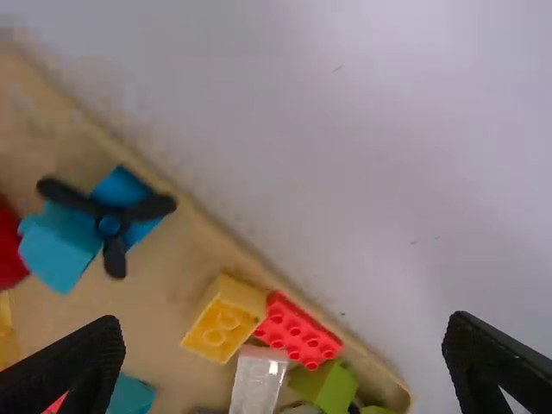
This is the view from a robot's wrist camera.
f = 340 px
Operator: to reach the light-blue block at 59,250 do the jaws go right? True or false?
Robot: false
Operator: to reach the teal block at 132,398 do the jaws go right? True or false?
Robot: false
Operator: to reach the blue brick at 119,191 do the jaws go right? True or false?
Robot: false
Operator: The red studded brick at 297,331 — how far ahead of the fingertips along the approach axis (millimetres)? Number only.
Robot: 88
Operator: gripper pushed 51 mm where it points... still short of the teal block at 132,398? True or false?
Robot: true
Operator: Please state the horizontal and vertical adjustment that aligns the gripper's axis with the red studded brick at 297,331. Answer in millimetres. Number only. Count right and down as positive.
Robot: [9, 90]
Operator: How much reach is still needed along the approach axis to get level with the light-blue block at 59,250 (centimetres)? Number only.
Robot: 6.0
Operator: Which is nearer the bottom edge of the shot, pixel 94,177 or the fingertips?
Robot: the fingertips
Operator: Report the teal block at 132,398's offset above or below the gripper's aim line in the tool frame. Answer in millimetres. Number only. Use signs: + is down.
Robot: 153
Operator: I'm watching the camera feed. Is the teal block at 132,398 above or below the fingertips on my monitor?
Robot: below
